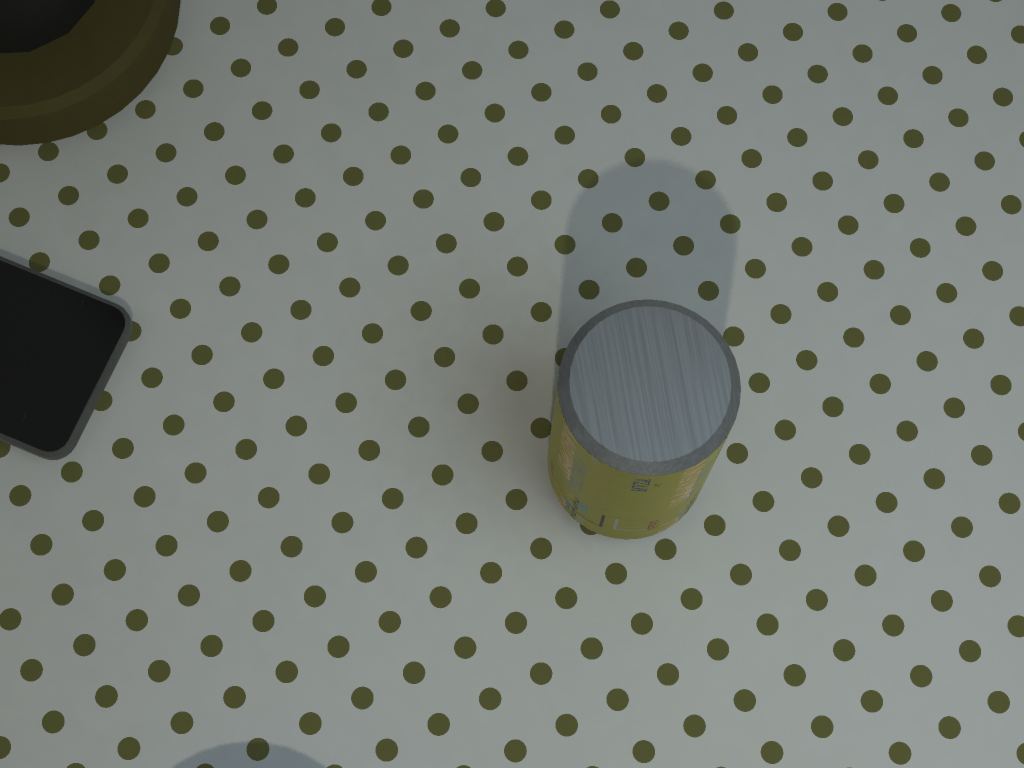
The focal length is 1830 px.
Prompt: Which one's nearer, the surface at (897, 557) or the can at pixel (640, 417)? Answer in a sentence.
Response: Of the can at pixel (640, 417) and the surface at (897, 557), the one nearer the lens is the can at pixel (640, 417).

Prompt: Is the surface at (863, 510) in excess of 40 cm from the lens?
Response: Yes.

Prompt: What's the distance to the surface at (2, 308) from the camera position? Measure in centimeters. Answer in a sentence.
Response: The surface at (2, 308) is at a depth of 77.9 cm.

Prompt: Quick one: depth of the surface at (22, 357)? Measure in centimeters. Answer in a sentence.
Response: The scene depth at the surface at (22, 357) is 77.4 cm.

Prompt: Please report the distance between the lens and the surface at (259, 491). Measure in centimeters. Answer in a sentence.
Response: The picture puts the surface at (259, 491) at a depth of 76.7 cm.

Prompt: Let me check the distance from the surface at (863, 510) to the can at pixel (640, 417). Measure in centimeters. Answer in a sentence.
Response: A string stretched from the surface at (863, 510) to the can at pixel (640, 417) would measure 16.0 cm.

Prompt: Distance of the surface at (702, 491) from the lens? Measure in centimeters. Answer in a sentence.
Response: Along the camera's viewing axis, the surface at (702, 491) is 77.0 cm out.

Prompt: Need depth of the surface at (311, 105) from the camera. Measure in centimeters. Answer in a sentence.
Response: The z-distance from the camera to the surface at (311, 105) is 81.7 cm.

